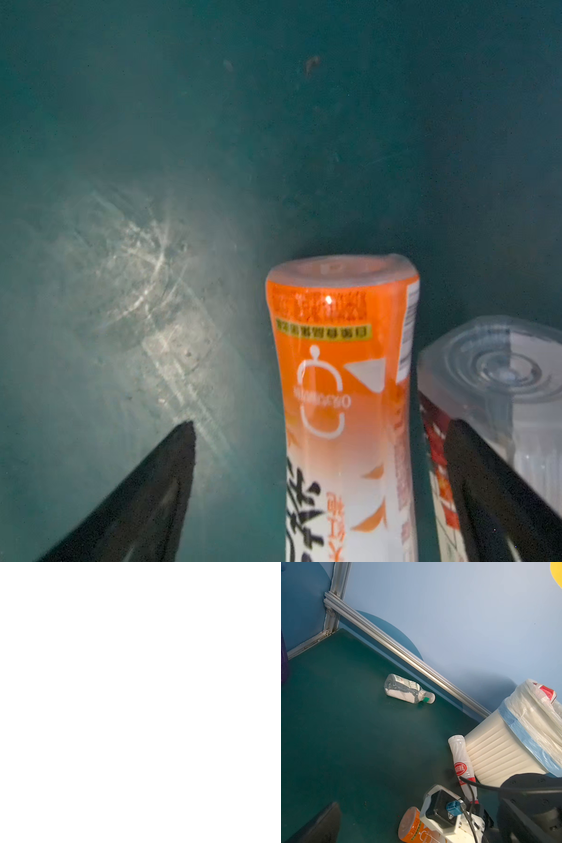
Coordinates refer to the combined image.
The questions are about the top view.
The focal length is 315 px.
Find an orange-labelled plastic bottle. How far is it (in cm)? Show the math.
Location: (344, 389)
Endpoints: (283, 408), (408, 408)
Apparent size = 408 - 283 = 125 px
True size ≈ 4.4 cm
Distance from the camera = focal length × true size / apparent size = 315 × 4.4 / 125 = 11.1 cm
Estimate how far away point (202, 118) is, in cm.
14.1
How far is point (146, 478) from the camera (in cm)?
7.0
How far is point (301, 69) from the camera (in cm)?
14.2
